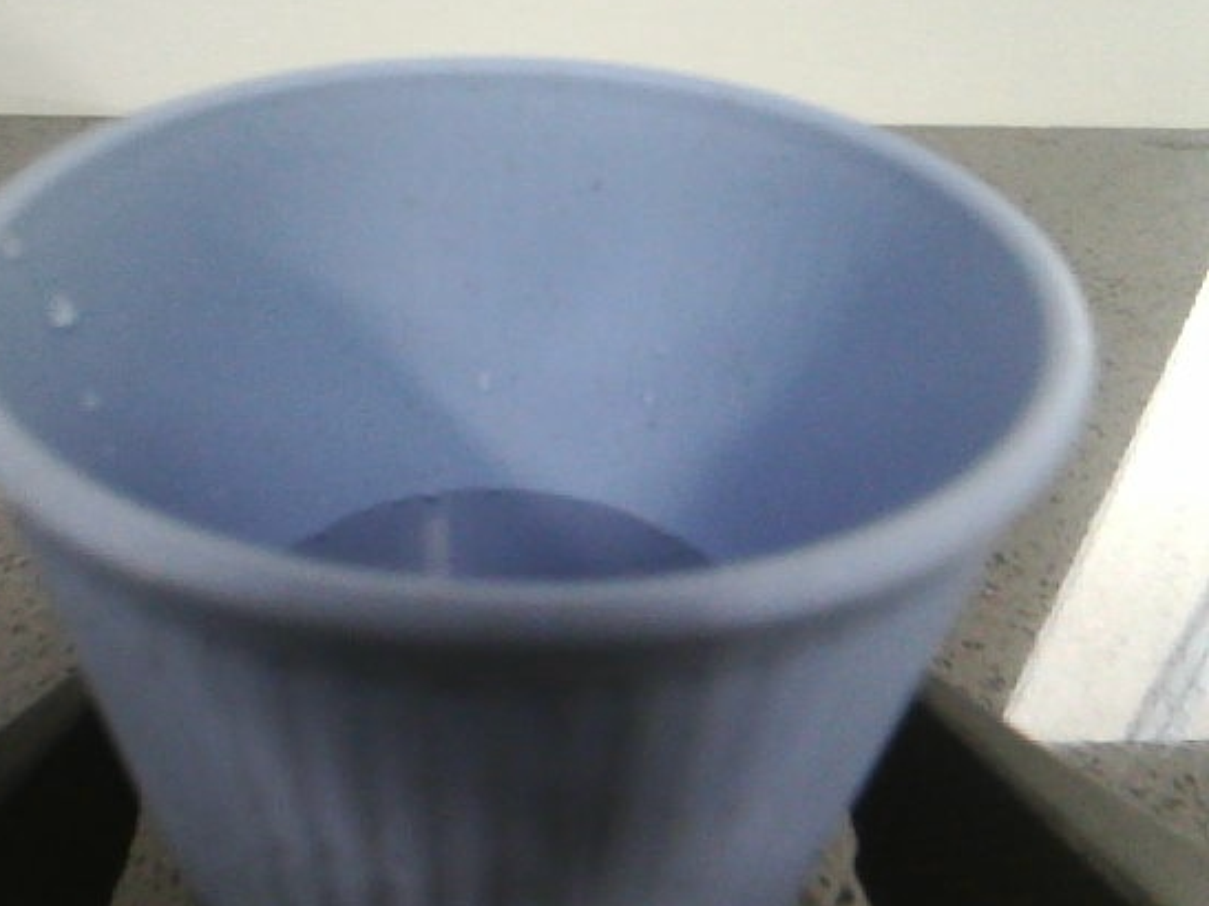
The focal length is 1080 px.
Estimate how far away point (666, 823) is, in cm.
6.3
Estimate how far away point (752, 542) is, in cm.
11.9
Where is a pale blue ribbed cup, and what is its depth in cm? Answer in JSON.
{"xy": [288, 303], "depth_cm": 11.6}
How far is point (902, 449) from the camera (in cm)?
9.1
